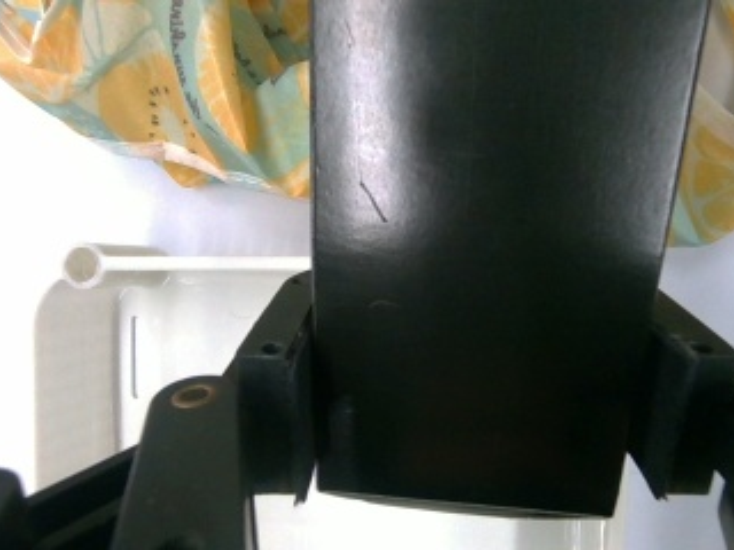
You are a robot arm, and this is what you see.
### Of point (x=209, y=344) and point (x=558, y=33), which one is farther from the camera?
Point (x=209, y=344)

### Pick the farther one: point (x=485, y=113) or point (x=143, y=209).
Point (x=143, y=209)

### 15 centimetres: is point (x=363, y=24) farther than that from the camera?
No

